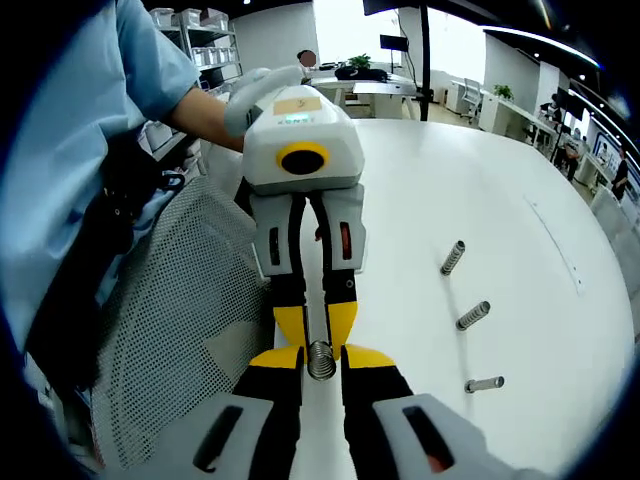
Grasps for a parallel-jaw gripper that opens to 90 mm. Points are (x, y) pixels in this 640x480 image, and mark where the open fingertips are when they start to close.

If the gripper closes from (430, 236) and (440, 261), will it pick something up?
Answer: No

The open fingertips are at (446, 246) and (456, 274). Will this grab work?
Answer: Yes

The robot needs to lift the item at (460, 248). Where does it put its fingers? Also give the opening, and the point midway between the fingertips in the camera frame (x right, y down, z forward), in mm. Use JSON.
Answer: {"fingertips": [[440, 251], [463, 267]], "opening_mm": 37, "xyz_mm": [162, 15, 231]}

